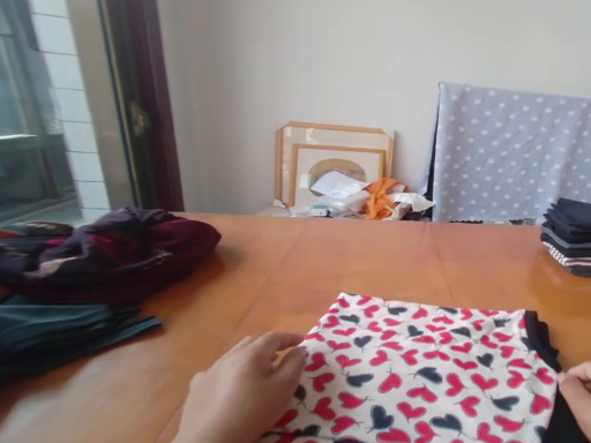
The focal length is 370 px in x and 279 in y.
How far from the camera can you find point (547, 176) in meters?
1.305

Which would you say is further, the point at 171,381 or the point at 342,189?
the point at 342,189

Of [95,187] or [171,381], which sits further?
[95,187]

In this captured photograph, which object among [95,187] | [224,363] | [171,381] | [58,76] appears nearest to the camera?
[224,363]

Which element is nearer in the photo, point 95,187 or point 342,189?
point 342,189

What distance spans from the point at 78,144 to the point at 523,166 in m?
1.654

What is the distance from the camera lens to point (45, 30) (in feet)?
4.894

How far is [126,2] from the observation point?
1294mm

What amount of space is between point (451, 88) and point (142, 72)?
3.347 ft

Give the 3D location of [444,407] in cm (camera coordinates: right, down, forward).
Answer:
(14.7, 25.3, 37.3)

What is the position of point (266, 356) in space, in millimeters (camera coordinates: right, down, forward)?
(-19, 170, 415)

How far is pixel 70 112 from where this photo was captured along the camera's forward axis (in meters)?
1.627

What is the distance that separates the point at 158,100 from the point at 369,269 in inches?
47.49

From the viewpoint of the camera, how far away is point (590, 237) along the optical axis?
1.811ft

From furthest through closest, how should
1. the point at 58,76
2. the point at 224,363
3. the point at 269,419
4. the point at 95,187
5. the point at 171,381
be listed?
the point at 95,187 > the point at 58,76 > the point at 171,381 > the point at 224,363 > the point at 269,419

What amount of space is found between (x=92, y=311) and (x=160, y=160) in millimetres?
1115

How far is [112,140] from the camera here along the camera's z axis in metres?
1.598

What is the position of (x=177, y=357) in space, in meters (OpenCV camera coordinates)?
(-0.120, 0.211, 0.561)

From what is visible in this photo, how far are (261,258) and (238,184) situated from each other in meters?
1.137

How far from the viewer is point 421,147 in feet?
4.827

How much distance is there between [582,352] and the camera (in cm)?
41.9

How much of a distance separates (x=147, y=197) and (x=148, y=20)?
77.9 centimetres

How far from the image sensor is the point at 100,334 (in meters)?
0.607
